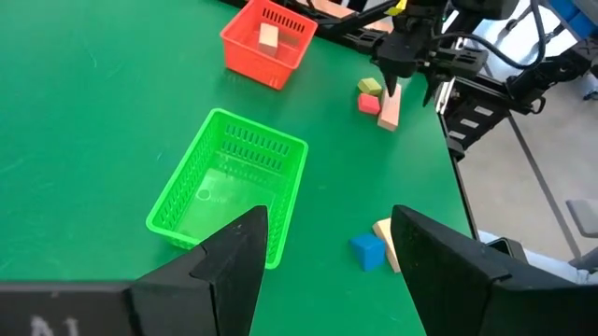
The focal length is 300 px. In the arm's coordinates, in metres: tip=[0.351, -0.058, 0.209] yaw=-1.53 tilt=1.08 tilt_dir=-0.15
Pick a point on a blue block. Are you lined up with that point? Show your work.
Blue block: pixel (368, 251)
Going straight down, the gripper lands: below the image
Error right in the image ≈ 0.129 m
Error up in the image ≈ 0.088 m
Image right, in the arm's axes = (cos(yaw), sin(yaw)) = (cos(-1.53), sin(-1.53)) = (0.041, -0.999)
Image up, in the arm's axes = (-sin(yaw), cos(yaw)) = (0.999, 0.041)
Move = error right × image right + error up × image up = 0.129 × (0.041, -0.999) + 0.088 × (0.999, 0.041) = (0.093, -0.125) m
Goal = tip + move = (0.351, -0.058) + (0.093, -0.125) = (0.444, -0.183) m
Distance to move = √(0.093² + (-0.125)²) = 0.156 m
Lined up (within 0.02 m)? 0.156 ≥ 0.02, so no
